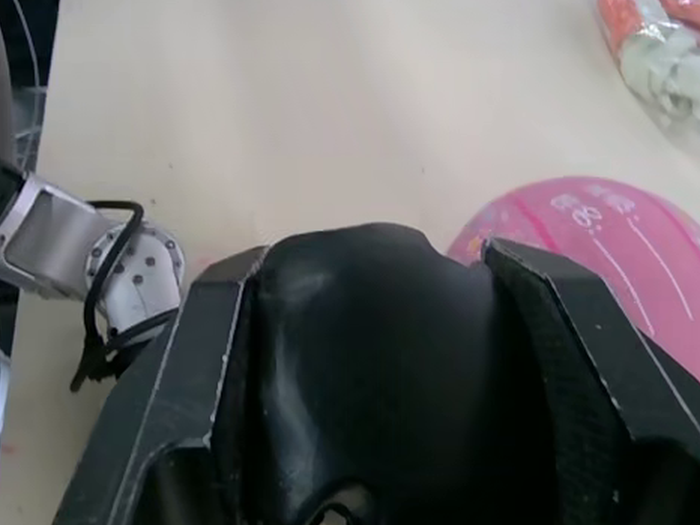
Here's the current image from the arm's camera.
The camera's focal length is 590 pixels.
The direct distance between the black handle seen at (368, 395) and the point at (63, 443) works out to 35 cm.
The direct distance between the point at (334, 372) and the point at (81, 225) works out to 32 cm.
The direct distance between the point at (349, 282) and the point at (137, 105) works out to 52 cm.
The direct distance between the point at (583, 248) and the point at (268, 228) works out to 25 cm.
